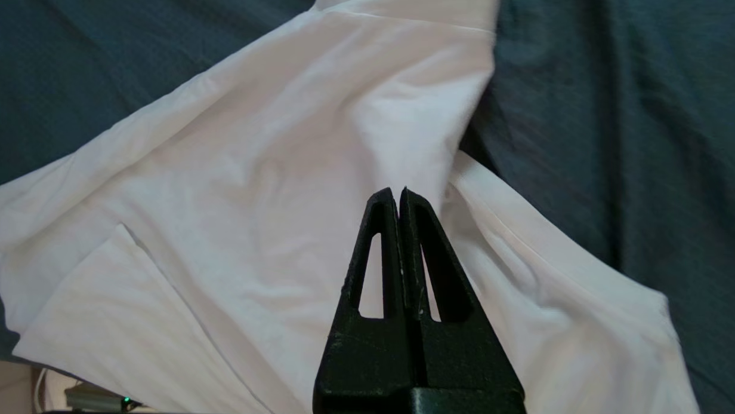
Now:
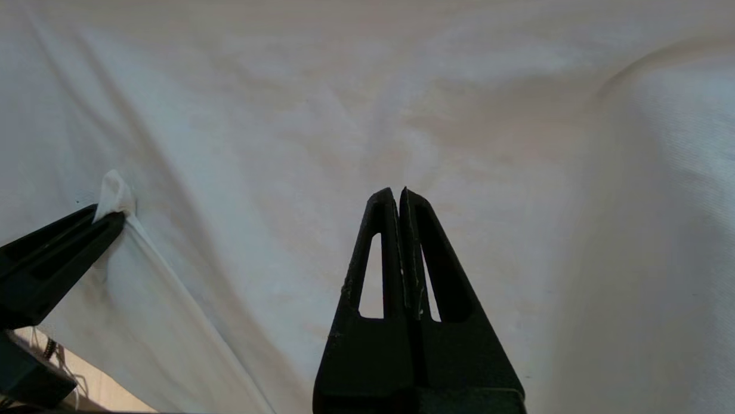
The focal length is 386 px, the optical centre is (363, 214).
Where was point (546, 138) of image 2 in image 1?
[322, 142]
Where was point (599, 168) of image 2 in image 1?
[347, 149]
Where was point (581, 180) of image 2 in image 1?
[342, 158]
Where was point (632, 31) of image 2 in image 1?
[337, 86]
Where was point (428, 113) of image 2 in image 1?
[269, 148]
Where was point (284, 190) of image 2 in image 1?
[210, 211]
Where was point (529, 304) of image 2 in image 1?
[342, 231]
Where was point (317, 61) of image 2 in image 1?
[213, 138]
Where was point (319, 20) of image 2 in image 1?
[210, 118]
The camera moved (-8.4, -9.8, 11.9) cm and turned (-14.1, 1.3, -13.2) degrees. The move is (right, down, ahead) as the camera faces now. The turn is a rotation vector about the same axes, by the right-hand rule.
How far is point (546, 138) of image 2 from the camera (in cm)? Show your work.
Match in image 1: (322, 142)
Lens distortion: small
With the camera's turn undone = (322, 142) rotated by (14.1, -1.3, 13.2) degrees = (340, 28)
Disparity in x = 340 - 546 = -206 px
Pixels from centre = 340 - 363 = -23 px
Depth = (focal length * move right - pixels from centre * move ahead) / disparity = (386 * (-8.4) - (-23) * 11.9) / (-206) = (-3242.4 - (-273.7)) / (-206) = -2968.7 / (-206) = 14.4 cm
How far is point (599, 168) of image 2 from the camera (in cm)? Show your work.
Match in image 1: (347, 149)
Lens distortion: small
With the camera's turn undone = (347, 149) rotated by (14.1, -1.3, 13.2) degrees = (365, 42)
Disparity in x = 365 - 599 = -234 px
Pixels from centre = 365 - 363 = 2 px
Depth = (focal length * move right - pixels from centre * move ahead) / disparity = (386 * (-8.4) - 2 * 11.9) / (-234) = (-3242.4 - 23.8) / (-234) = -3266.2 / (-234) = 14.0 cm
